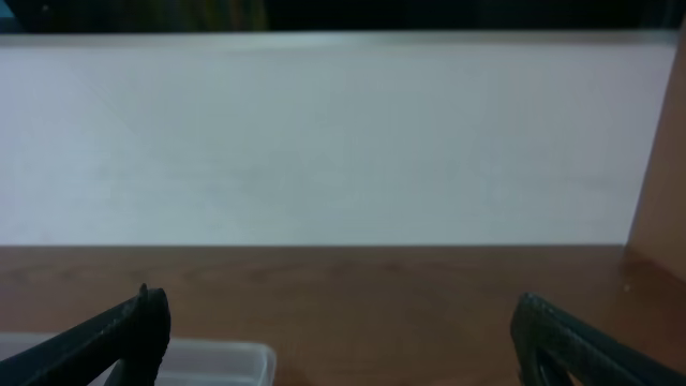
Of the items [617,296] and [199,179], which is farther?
[199,179]

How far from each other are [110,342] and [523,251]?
686 millimetres

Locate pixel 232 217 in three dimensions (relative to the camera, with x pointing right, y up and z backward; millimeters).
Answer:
(-199, -47, -642)

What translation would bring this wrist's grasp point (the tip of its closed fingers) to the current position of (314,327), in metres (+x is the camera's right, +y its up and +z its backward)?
(-0.032, -0.139, -0.348)

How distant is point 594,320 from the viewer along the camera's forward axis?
0.453 meters

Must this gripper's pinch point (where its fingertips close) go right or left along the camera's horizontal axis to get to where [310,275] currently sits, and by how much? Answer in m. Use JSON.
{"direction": "left", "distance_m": 0.047}

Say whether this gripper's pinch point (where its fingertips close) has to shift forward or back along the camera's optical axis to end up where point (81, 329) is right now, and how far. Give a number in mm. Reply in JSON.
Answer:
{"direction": "back", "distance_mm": 26}

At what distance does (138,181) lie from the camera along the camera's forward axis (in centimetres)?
62.2

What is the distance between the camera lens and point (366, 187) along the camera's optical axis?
62.6cm

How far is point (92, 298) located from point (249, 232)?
0.837 feet

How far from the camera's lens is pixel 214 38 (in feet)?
1.814

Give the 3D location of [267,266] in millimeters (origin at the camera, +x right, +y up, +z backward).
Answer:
(-122, -126, -585)

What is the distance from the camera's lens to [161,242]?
0.658 meters

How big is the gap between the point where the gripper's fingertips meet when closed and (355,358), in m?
0.337

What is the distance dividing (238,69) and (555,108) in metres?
0.534

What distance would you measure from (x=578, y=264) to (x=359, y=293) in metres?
0.386

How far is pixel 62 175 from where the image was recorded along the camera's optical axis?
620mm

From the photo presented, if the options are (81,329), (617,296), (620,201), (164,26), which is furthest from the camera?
(620,201)

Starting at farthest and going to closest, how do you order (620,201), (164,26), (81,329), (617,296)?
(620,201)
(164,26)
(617,296)
(81,329)

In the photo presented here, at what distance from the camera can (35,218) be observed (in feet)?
2.116

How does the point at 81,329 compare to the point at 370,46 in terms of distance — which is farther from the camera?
the point at 370,46

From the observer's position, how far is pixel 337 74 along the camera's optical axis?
56.8cm

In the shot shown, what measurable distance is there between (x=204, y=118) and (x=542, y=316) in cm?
59.8

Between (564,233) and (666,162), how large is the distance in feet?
0.635

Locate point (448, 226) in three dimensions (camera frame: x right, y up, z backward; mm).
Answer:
(203, -66, -649)

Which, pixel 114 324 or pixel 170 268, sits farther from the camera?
pixel 170 268

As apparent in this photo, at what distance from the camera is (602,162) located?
0.611 meters
